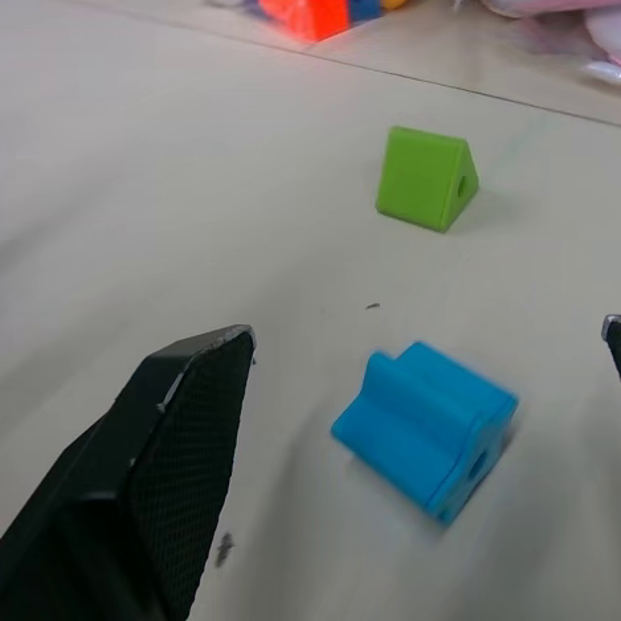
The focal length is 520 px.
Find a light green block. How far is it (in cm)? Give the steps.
Location: (428, 183)
Edge pixels: (383, 172), (476, 189)
Size in the image = √((476 - 383)² + (189 - 172)²) = 95 px
Real size ≈ 3.7 cm
Depth = focal length · real size / size in the image = 520 · 3.7 / 95 = 20.3 cm
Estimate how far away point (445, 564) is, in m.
0.107
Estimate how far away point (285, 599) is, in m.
0.101
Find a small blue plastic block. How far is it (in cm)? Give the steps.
Location: (425, 423)
Edge pixels: (361, 392), (492, 466)
Size in the image = √((492 - 361)² + (466 - 392)²) = 150 px
Real size ≈ 3.4 cm
Depth = focal length · real size / size in the image = 520 · 3.4 / 150 = 11.8 cm
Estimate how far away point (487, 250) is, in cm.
18.0
